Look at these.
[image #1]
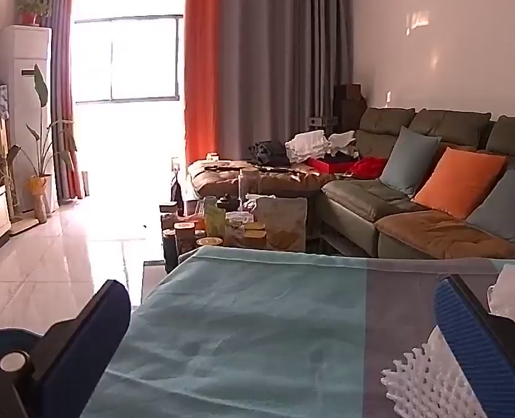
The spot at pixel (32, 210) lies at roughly 297cm from the camera.
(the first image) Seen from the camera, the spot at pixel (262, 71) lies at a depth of 371cm.
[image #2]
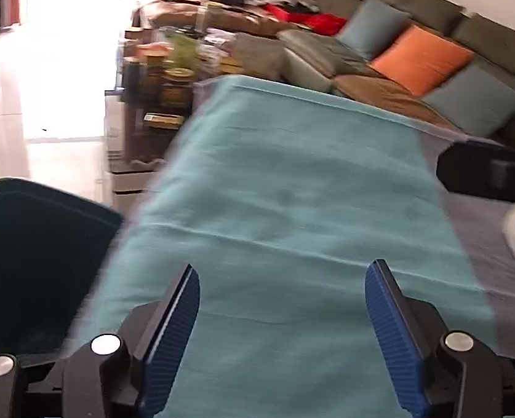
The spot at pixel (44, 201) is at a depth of 30cm.
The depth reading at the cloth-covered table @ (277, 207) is 26cm.
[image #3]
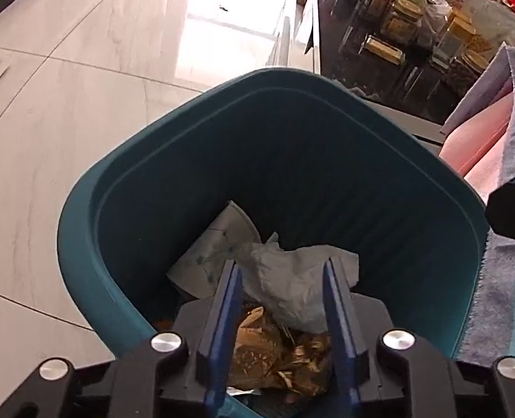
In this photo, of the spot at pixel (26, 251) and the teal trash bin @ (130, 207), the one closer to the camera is the teal trash bin @ (130, 207).
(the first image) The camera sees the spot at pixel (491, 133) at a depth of 190cm.
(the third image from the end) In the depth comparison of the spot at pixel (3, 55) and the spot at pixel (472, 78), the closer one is the spot at pixel (472, 78).
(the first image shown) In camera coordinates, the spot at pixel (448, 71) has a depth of 239cm.
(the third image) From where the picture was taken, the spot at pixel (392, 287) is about 27cm away.
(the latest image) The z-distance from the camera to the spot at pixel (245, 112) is 23cm.
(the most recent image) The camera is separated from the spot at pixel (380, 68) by 83cm.
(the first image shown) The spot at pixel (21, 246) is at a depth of 242cm.
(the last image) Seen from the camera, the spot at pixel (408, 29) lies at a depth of 84cm.
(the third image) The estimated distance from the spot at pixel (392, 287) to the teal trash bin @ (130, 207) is 20cm.
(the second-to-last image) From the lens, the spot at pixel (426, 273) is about 24cm away.
